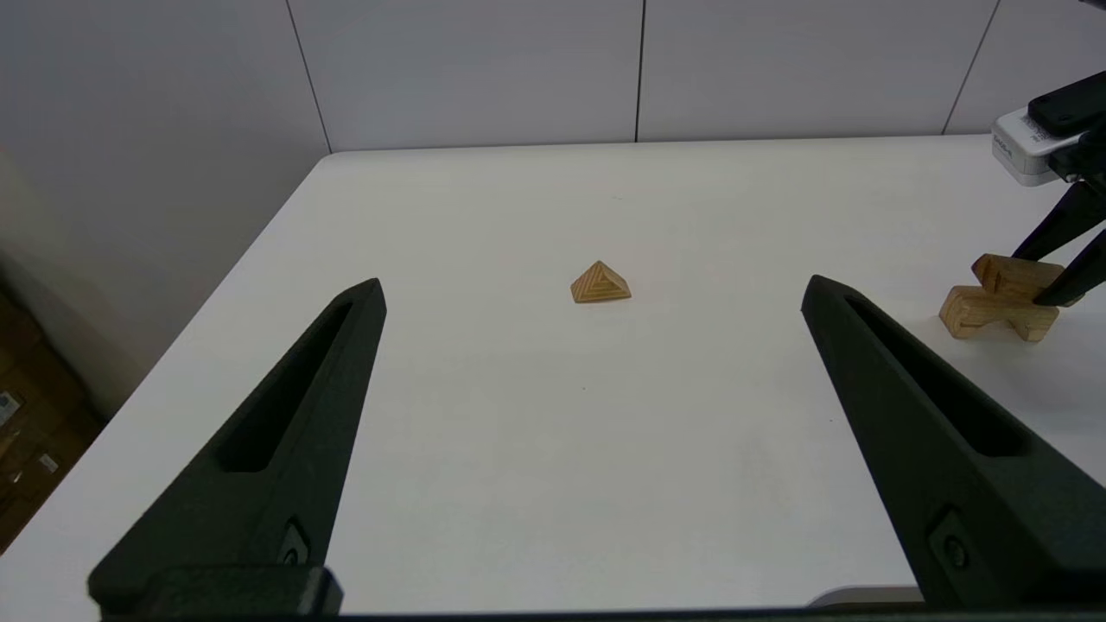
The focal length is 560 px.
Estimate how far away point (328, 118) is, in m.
0.70
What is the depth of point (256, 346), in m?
0.43
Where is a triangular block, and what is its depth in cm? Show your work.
Location: (600, 286)
Edge pixels: (573, 284), (622, 278)
Apparent size = √((622 - 573)² + (284 - 278)²) = 49 px
Real size ≈ 4.1 cm
Distance from the camera = focal length · real size / apparent size = 560 · 4.1 / 49 = 46.9 cm
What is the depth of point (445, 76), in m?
0.66
